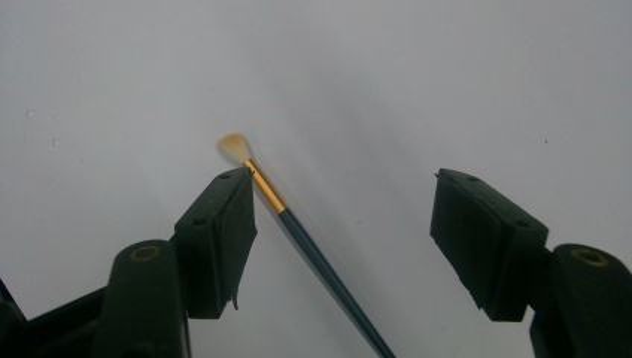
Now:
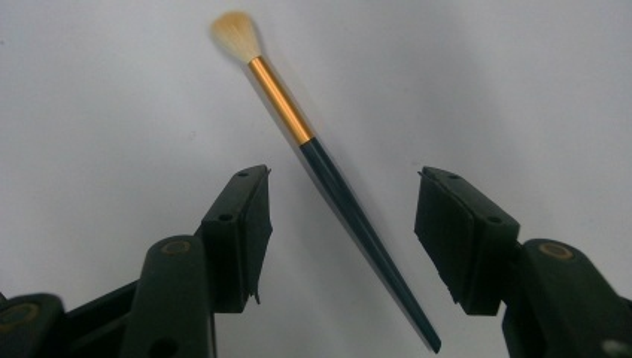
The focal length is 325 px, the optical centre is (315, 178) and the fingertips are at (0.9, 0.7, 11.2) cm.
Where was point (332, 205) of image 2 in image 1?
[303, 255]
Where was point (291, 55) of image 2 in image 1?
[270, 157]
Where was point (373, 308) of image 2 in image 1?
[344, 338]
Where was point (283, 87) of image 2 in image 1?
[266, 178]
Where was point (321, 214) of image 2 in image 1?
[295, 262]
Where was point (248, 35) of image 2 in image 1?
[242, 146]
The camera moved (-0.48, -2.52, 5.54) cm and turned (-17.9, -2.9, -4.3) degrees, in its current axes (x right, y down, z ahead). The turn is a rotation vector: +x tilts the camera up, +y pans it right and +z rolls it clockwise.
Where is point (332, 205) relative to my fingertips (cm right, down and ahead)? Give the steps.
In image 1: (303, 255)
Lens distortion: small
Without the rotation = (303, 255) rotated by (17.9, 2.9, 4.3) degrees = (318, 152)
Parallax in y = 152 - 205 = -53 px
Pixels from centre = 152 - 178 = -26 px
Depth = (focal length * move down - pixels from centre * move ahead) / parallax = (325 * (-2.52) - (-26) * 5.54) / (-53) = (-819 - (-144.04)) / (-53) = -674.96 / (-53) = 12.7 cm
Right of the camera = (x - centre x) * depth / focal length = (332 - 315) * 12.7 / 325 = 0.7 cm
Down from the camera = (y - centre y) * depth / focal length = (205 - 178) * 12.7 / 325 = 1.1 cm
Offset = (right, down, depth) - fingertips = (0.7, 1.1, 12.7) - (0.9, 0.7, 11.2) = (-0.2, 0.4, 1.5) cm
Between the fingers? maybe
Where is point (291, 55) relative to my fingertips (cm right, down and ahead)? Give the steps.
In image 1: (270, 157)
Lens distortion: small
Without the rotation = (270, 157) rotated by (17.9, 2.9, 4.3) degrees = (290, 47)
Parallax in y = 47 - 55 = -8 px, too small to triangulate
Depth: about 12.3 cm
Right of the camera = (x - centre x) * depth / focal length = (291 - 315) * 12.3 / 325 = -0.9 cm
Down from the camera = (y - centre y) * depth / focal length = (55 - 178) * 12.3 / 325 = -4.7 cm
Offset = (right, down, depth) - fingertips = (-0.9, -4.7, 12.3) - (0.9, 0.7, 11.2) = (-1.8, -5.4, 1.1) cm
Between the fingers? no
